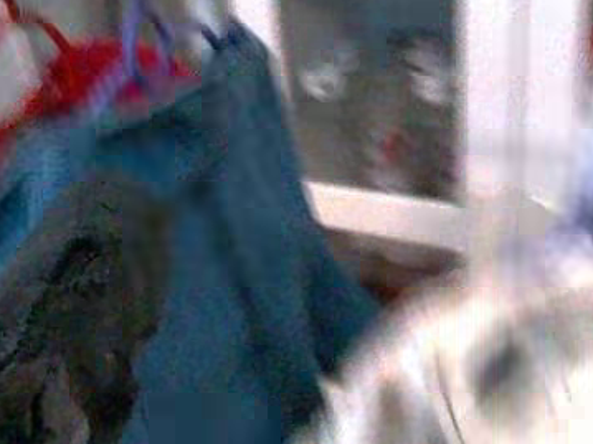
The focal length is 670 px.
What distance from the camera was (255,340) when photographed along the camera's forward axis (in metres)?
0.393

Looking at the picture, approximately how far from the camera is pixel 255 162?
0.379 meters

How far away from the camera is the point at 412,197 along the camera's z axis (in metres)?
0.871

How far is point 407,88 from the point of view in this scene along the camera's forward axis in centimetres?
87.0

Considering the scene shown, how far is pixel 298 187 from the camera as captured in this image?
17.37 inches

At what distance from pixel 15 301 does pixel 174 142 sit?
9.79 inches

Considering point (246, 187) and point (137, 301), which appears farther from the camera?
point (246, 187)

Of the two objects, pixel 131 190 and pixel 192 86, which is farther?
pixel 192 86

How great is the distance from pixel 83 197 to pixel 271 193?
1.027 ft

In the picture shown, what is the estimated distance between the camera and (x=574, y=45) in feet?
1.983

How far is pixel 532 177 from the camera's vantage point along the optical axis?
0.696 meters

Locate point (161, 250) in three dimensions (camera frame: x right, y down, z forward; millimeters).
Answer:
(-19, 4, 97)

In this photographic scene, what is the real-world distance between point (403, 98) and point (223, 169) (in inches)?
22.65

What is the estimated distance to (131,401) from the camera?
8.6cm

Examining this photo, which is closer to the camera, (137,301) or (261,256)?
(137,301)

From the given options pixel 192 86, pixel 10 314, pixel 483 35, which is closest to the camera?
pixel 10 314

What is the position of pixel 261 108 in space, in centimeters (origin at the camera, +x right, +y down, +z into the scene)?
(-2.0, -6.8, 39.3)

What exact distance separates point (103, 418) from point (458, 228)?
760 mm

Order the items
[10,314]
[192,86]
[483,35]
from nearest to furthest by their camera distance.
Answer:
[10,314]
[192,86]
[483,35]

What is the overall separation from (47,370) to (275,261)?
330 mm

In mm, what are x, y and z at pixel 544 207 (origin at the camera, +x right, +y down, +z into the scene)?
(268, -16, 705)

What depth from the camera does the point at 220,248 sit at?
36.0 cm
